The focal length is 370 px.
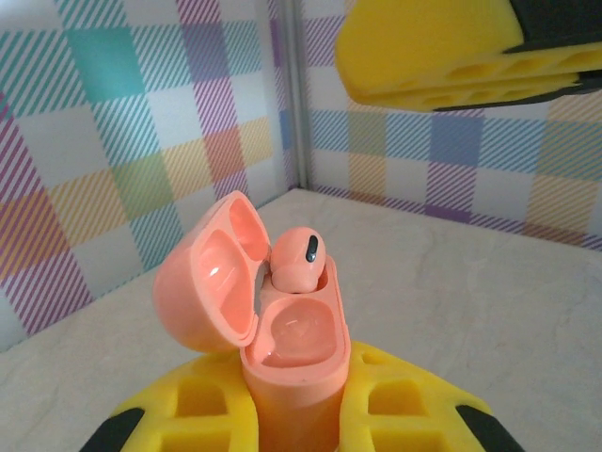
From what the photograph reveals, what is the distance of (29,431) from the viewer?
34.5 centimetres

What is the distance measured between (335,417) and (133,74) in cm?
57.7

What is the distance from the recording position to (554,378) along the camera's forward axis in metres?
0.348

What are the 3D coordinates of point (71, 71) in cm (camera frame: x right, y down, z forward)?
(-28.4, -19.8, 46.4)

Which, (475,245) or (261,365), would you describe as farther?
(475,245)

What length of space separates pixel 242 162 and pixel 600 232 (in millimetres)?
627

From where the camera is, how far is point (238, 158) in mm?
728

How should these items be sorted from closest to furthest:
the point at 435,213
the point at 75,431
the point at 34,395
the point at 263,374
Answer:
the point at 263,374 → the point at 75,431 → the point at 34,395 → the point at 435,213

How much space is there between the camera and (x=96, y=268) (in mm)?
537

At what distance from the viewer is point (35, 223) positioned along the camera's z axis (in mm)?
463

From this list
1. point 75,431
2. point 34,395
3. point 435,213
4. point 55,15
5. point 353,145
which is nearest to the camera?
point 75,431

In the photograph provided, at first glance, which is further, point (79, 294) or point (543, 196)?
point (543, 196)

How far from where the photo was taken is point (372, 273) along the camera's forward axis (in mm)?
525

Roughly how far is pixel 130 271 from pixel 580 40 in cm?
61.2

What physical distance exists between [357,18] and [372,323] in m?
0.393

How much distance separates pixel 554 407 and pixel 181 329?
0.385m

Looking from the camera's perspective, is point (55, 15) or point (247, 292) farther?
point (55, 15)

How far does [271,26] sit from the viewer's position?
72.9 centimetres

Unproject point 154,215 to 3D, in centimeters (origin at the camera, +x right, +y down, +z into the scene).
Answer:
(-22.9, -2.0, 60.0)

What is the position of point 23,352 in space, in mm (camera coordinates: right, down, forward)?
(-329, 151, 441)

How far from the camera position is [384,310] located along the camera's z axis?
453mm

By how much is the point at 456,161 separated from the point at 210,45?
481 millimetres

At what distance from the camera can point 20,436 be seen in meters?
0.342
